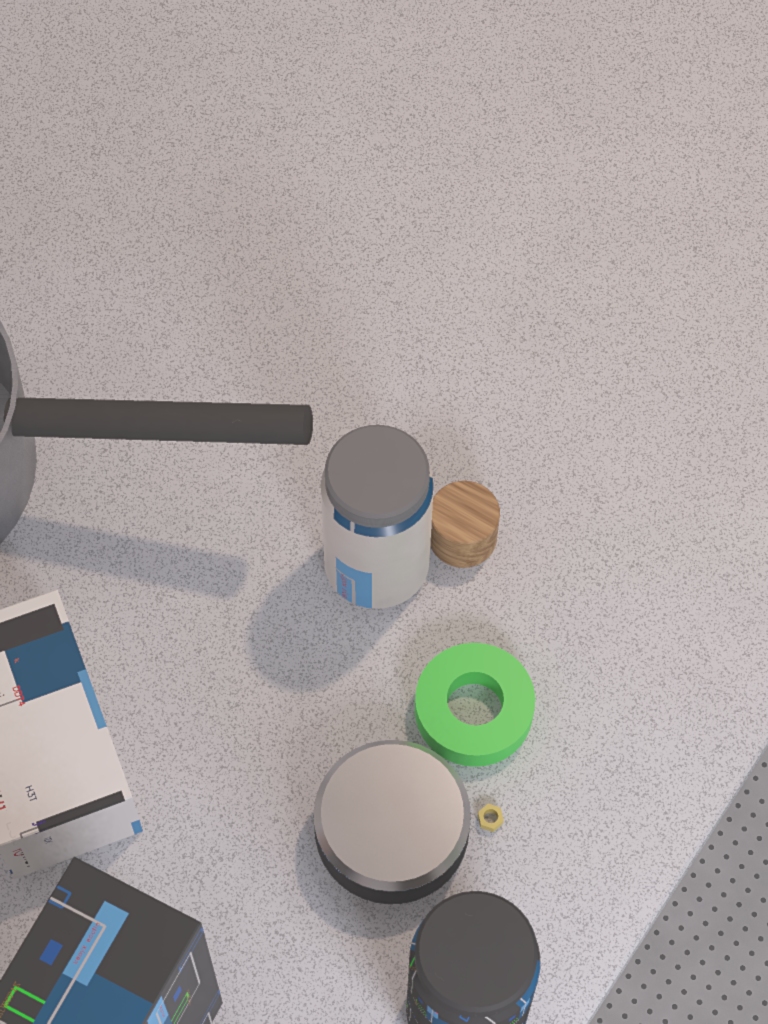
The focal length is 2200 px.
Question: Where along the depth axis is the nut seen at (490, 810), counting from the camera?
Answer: About 1.22 meters

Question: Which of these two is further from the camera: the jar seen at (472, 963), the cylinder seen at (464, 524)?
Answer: The cylinder

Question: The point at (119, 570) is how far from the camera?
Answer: About 1.28 meters

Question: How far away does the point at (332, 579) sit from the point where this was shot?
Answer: About 1.26 meters

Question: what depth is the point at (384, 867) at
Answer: About 1.17 meters

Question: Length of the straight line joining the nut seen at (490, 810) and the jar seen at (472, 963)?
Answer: About 0.17 meters

